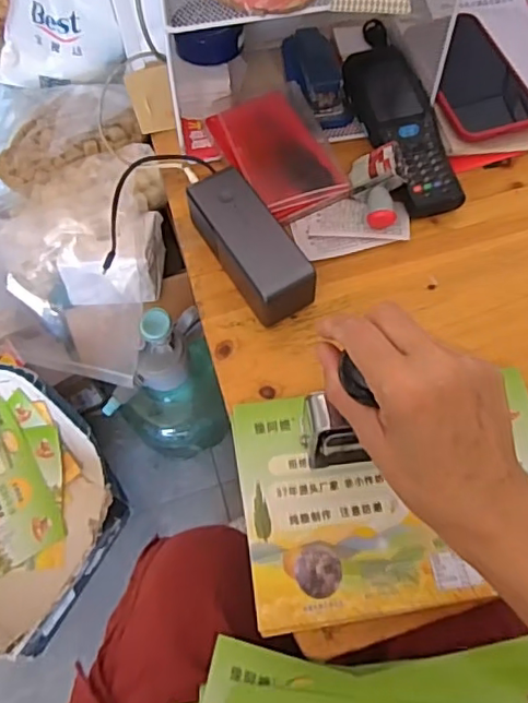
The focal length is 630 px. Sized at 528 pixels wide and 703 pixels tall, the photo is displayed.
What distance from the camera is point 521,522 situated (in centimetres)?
31.9

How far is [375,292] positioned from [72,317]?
1.537ft

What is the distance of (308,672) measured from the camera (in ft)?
1.447

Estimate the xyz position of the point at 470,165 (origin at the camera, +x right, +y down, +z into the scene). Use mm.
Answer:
(191, -174, 564)

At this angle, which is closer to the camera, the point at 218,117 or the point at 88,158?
the point at 218,117

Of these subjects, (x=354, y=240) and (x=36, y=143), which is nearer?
(x=354, y=240)

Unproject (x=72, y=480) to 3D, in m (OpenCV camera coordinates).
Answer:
(-0.248, 0.161, 0.845)

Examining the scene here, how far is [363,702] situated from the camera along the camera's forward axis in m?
0.434

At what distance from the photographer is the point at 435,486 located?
32.1 centimetres

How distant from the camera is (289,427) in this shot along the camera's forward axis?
0.466 meters

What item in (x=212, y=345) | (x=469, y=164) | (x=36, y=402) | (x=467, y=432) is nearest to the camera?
(x=467, y=432)

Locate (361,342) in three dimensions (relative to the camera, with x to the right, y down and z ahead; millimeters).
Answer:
(49, -6, 322)

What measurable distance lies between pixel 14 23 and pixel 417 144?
702 millimetres

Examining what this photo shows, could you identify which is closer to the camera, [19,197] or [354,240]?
[354,240]

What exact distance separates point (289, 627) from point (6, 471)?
561 millimetres

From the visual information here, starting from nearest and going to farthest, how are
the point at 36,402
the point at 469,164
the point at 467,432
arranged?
1. the point at 467,432
2. the point at 469,164
3. the point at 36,402

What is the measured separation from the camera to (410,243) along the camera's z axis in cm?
53.5

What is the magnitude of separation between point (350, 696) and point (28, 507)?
0.537 m

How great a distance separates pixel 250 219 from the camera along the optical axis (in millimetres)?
490

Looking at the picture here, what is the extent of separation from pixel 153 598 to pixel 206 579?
0.135 feet

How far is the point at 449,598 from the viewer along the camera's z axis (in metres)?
0.421

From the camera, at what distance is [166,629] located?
0.459 meters

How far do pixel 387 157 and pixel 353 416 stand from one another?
0.892 feet
